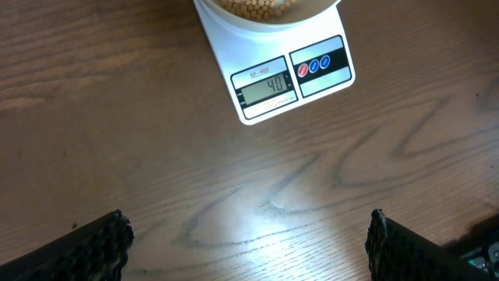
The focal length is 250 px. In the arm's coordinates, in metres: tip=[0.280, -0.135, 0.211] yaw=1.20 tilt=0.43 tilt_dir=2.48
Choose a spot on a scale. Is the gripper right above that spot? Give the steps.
Scale: at (286, 66)
Going straight down, the gripper lands at: (227, 160)
Offset right in the image ≈ 0.066 m
Offset up in the image ≈ 0.110 m
Image right, in the arm's axes = (cos(yaw), sin(yaw)) = (cos(1.20), sin(1.20)) = (0.362, 0.932)
Image up, in the arm's axes = (-sin(yaw), cos(yaw)) = (-0.932, 0.362)
Move = offset right × image right + offset up × image up = 0.066 × (0.362, 0.932) + 0.110 × (-0.932, 0.362) = (-0.079, 0.101) m
Target = tip + move = (0.280, -0.135) + (-0.079, 0.101) = (0.201, -0.034) m
Distance to move = √((-0.079)² + 0.101²) = 0.128 m
Lined up (within 0.02 m)? 0.128 ≥ 0.02, so no
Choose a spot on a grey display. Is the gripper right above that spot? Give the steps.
Grey display: at (270, 86)
Going straight down, the gripper lands at: (227, 160)
Offset right in the image ≈ 0.049 m
Offset up in the image ≈ 0.088 m
Image right, in the arm's axes = (cos(yaw), sin(yaw)) = (cos(1.20), sin(1.20)) = (0.362, 0.932)
Image up, in the arm's axes = (-sin(yaw), cos(yaw)) = (-0.932, 0.362)
Move = offset right × image right + offset up × image up = 0.049 × (0.362, 0.932) + 0.088 × (-0.932, 0.362) = (-0.064, 0.078) m
Target = tip + move = (0.280, -0.135) + (-0.064, 0.078) = (0.216, -0.057) m
Distance to move = √((-0.064)² + 0.078²) = 0.101 m
Lined up (within 0.02 m)? 0.101 ≥ 0.02, so no
